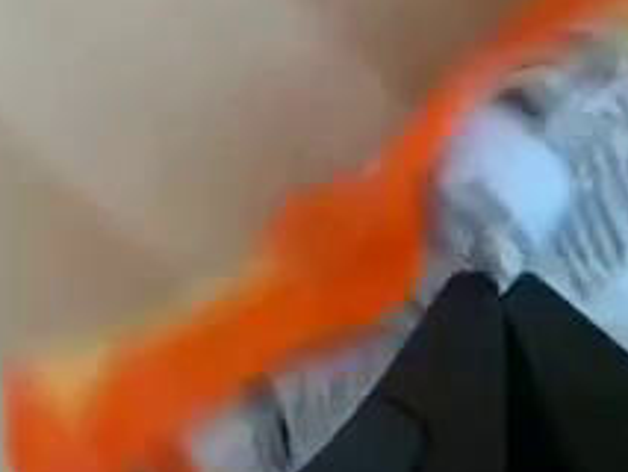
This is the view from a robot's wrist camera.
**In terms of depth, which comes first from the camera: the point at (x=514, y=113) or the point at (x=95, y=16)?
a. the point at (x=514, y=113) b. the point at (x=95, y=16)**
a. the point at (x=514, y=113)

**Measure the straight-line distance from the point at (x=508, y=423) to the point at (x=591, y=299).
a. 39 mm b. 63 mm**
a. 39 mm

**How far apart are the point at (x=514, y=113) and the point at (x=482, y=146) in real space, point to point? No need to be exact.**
6 mm.

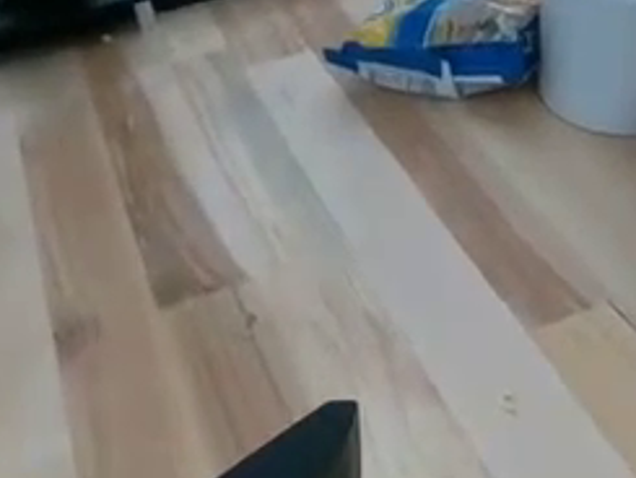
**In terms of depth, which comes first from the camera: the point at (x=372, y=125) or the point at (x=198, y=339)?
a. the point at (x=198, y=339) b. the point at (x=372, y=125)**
a. the point at (x=198, y=339)

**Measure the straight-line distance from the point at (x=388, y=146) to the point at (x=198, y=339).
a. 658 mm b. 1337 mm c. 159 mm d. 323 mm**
c. 159 mm

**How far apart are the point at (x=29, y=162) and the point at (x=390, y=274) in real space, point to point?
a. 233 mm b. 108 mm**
a. 233 mm

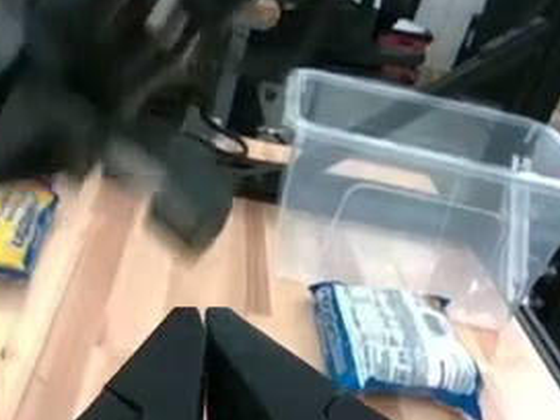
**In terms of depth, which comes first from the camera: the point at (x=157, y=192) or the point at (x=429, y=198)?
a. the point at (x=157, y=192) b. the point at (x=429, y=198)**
a. the point at (x=157, y=192)

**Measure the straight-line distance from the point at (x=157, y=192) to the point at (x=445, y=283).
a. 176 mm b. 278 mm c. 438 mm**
c. 438 mm

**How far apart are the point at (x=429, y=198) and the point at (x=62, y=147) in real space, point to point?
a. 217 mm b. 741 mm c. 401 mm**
c. 401 mm

